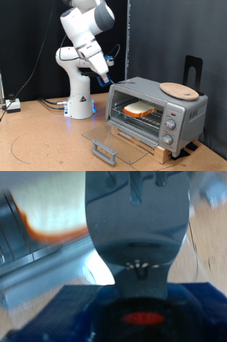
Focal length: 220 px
Prompt: Compared to the toast seen at [52, 204], how much farther from the lens is the spot at pixel [46, 279]? Reply in plain English.
Response: Around 0.060 metres, I think.

Prompt: the depth at the spot at pixel [20, 256]? Reply in plain English.
Response: About 0.249 metres from the camera.

Prompt: How far is the spot at pixel [209, 205] from me, looking through this camera? Reply in plain English.
Response: Close to 0.453 metres.

Prompt: What's the length of the vector from the toast seen at [52, 204] to the spot at pixel [20, 256]? Reply in plain English.
Response: Somewhere around 0.067 metres.

Prompt: Checking: how far is the spot at pixel [192, 242] from the spot at pixel [36, 237]? Reply in plain English.
Response: It comes to 0.297 metres.

Prompt: closer one? the spot at pixel [69, 236] / the spot at pixel [192, 242]
Reply in plain English.
Response: It's the spot at pixel [69, 236].

Prompt: Determine whether the spot at pixel [17, 246] is positioned at a distance of less than 0.45 metres from the camera.
Response: yes

